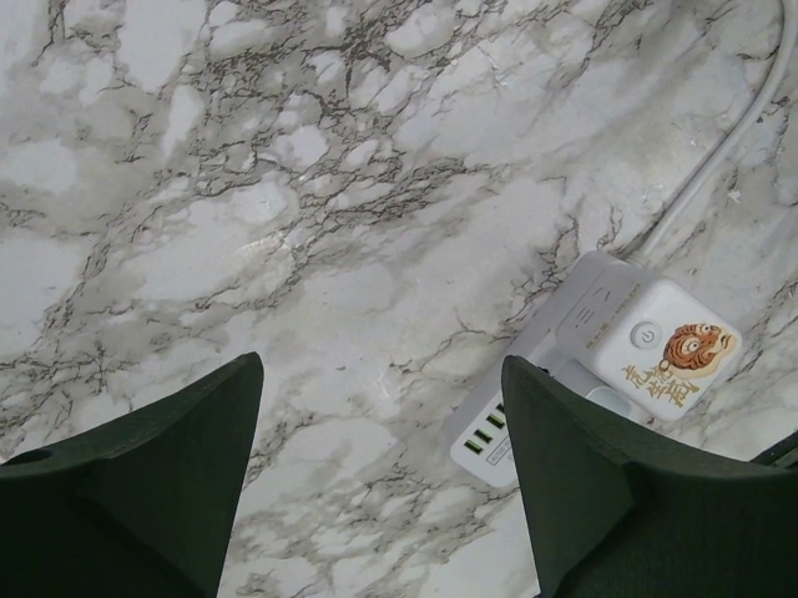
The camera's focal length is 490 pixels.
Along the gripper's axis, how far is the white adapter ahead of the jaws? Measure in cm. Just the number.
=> 5.3
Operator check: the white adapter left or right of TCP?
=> right
